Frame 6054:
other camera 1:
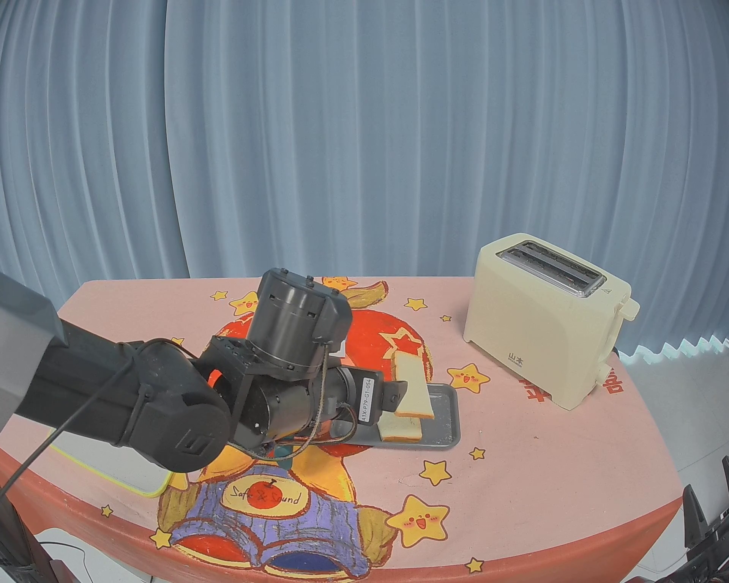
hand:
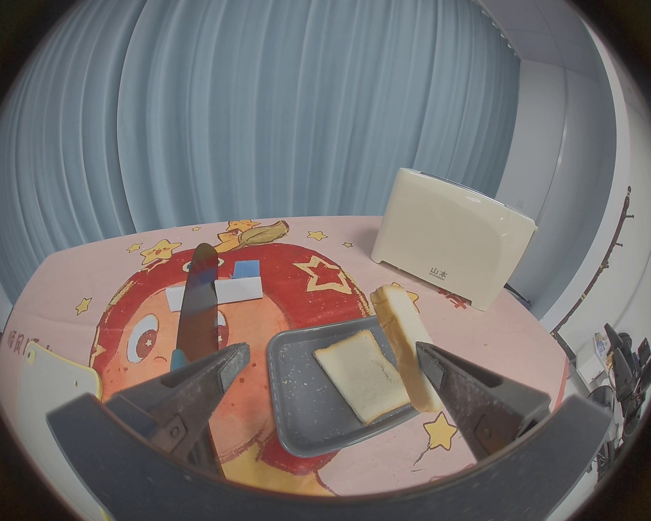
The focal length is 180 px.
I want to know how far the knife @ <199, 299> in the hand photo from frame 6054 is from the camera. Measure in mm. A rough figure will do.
Roughly 132 mm
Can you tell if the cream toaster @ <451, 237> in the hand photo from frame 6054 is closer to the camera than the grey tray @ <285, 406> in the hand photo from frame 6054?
No
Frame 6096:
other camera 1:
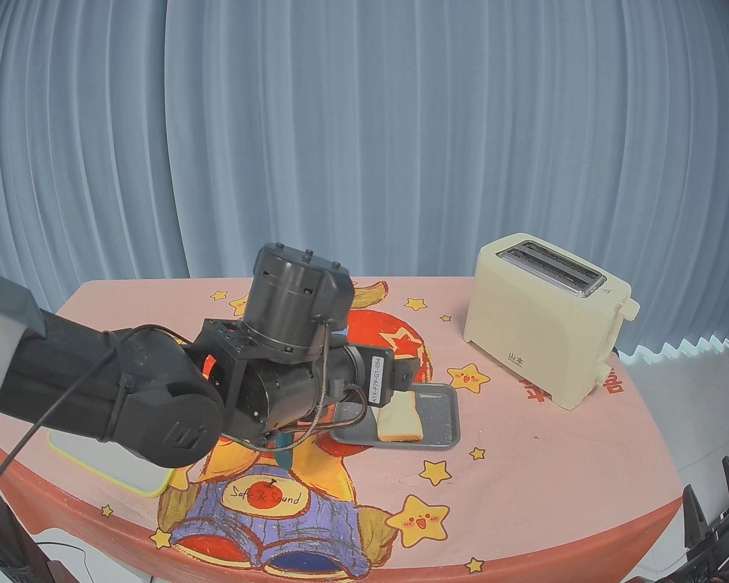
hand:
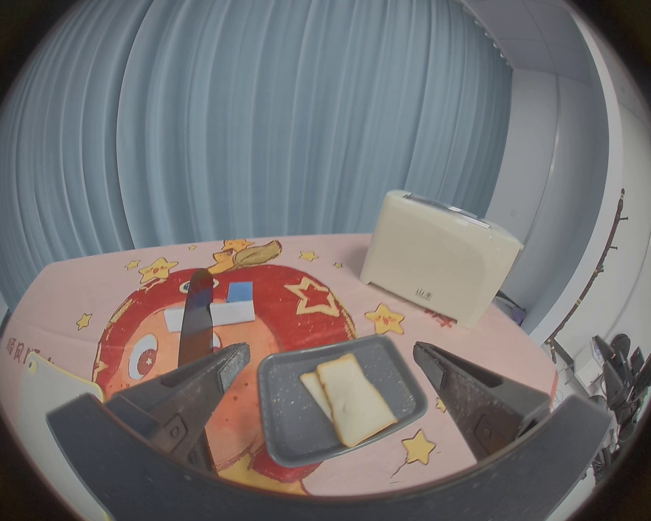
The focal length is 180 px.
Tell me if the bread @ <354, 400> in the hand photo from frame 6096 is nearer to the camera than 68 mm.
No
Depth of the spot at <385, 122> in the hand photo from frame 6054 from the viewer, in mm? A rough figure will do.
Roughly 799 mm
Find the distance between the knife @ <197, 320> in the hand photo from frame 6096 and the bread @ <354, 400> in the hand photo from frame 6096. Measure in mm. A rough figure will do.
Roughly 169 mm
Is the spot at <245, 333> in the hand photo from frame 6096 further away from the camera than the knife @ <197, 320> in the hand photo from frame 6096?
Yes
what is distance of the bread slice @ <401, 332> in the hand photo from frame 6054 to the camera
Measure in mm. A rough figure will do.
Roughly 88 mm
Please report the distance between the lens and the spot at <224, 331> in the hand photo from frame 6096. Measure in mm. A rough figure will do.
Roughly 191 mm
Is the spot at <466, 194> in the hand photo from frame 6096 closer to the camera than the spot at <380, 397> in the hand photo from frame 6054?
No
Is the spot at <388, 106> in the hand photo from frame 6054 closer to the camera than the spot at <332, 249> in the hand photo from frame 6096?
No
